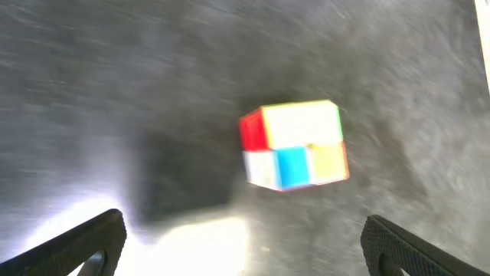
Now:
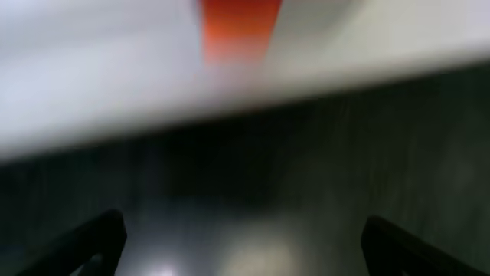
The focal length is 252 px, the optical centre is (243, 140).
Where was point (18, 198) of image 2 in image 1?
out of view
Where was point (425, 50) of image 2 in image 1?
out of view
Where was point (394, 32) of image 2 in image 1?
out of view
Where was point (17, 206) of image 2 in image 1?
out of view
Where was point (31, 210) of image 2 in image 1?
out of view
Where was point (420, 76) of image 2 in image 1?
out of view
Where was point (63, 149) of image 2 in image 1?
out of view
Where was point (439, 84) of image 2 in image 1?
out of view
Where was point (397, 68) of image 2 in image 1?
out of view
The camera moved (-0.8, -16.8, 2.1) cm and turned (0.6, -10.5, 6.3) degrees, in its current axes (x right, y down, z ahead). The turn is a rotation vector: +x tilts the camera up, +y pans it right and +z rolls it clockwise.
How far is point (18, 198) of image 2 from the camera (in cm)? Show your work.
Same point in image 1: out of view, so can't triangulate
Depth by eye ≈ 16.8 cm
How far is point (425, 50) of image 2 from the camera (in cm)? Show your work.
Same point in image 1: out of view, so can't triangulate
Depth by eye ≈ 21.1 cm
